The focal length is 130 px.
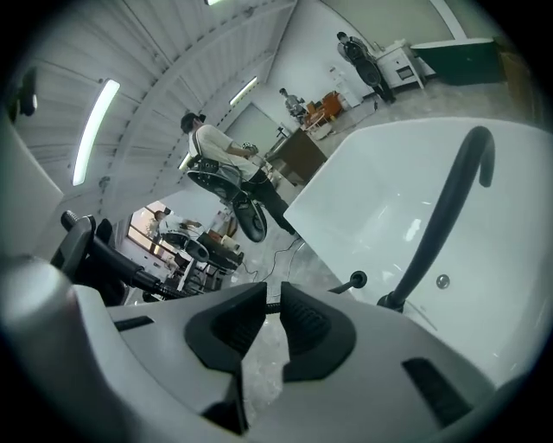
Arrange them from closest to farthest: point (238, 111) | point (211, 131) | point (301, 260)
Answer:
1. point (211, 131)
2. point (301, 260)
3. point (238, 111)

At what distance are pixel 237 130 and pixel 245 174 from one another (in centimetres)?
516.7

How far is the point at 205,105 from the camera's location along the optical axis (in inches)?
102.82

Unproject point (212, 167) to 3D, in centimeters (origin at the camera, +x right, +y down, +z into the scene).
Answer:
(-50.3, -42.0, 95.4)

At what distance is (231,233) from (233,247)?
4.524 ft

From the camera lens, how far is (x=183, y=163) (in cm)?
336.6

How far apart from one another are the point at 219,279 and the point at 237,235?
1.365 meters

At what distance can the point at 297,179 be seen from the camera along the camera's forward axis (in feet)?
6.131

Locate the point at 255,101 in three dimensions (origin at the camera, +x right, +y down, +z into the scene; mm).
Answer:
(-822, -4846, 4252)

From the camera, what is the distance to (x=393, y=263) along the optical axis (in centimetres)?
50.0

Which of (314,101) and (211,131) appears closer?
(211,131)

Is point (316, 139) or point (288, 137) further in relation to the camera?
point (316, 139)

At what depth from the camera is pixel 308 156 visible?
1.579 metres

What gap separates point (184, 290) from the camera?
1.637m

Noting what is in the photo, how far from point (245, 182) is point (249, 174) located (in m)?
0.084

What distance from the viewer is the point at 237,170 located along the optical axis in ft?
3.460

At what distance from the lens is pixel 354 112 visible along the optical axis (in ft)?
7.734

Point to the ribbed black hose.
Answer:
(274,307)
